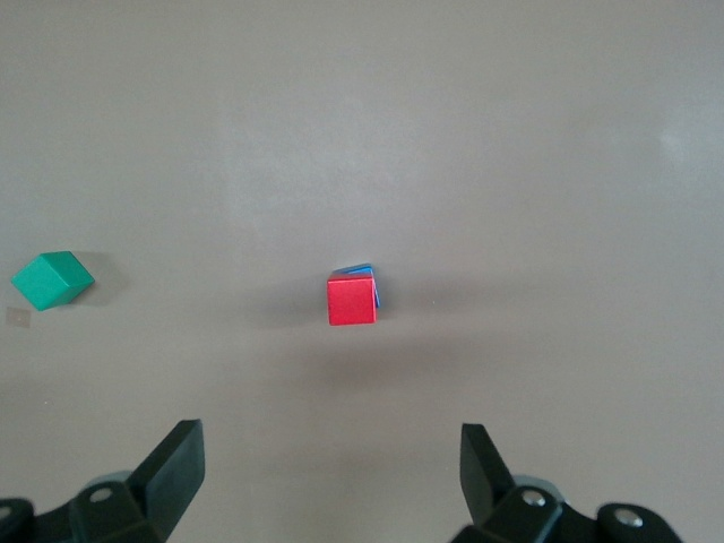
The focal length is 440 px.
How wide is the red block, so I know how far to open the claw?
That'd be about 4.8 cm.
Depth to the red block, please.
Roughly 45.2 cm from the viewpoint.
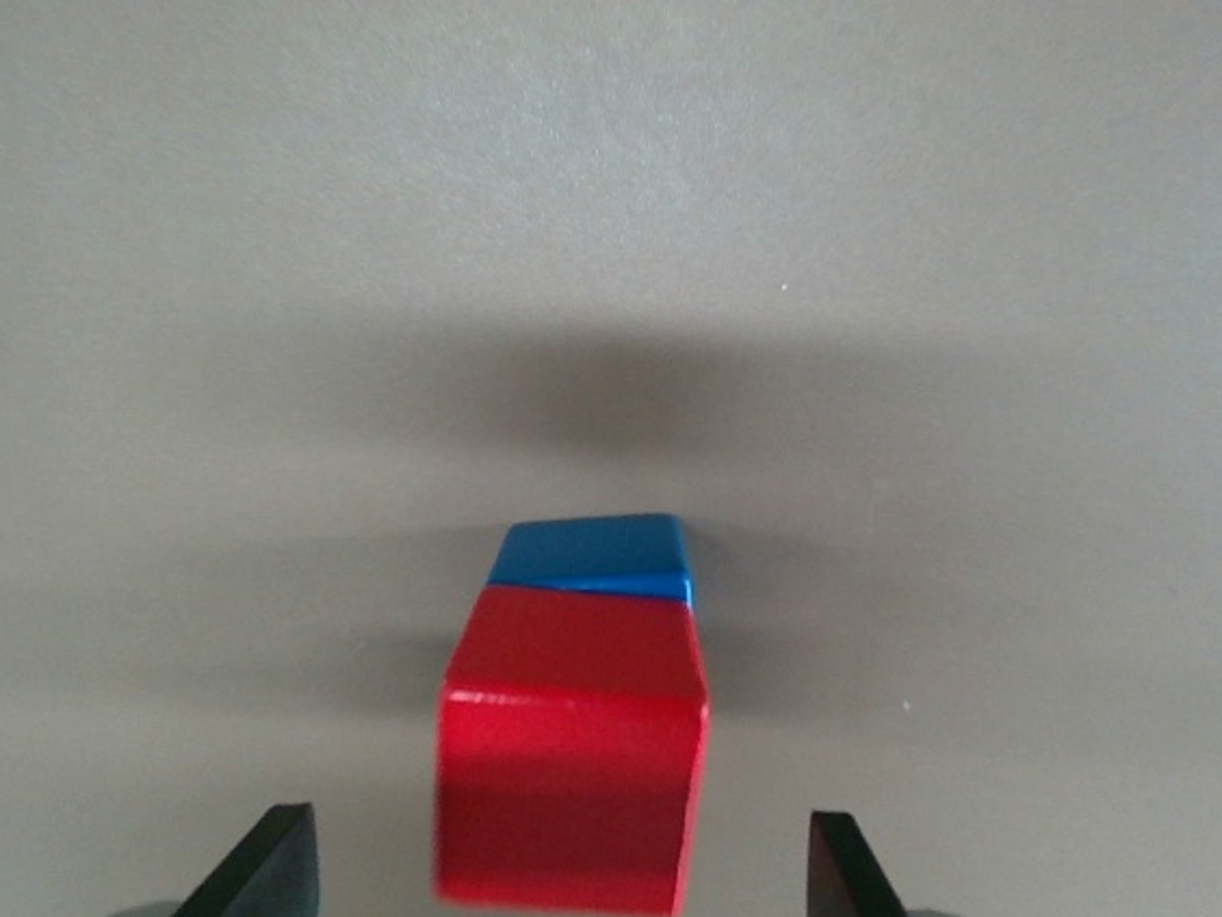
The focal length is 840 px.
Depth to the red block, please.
Roughly 13.3 cm from the viewpoint.
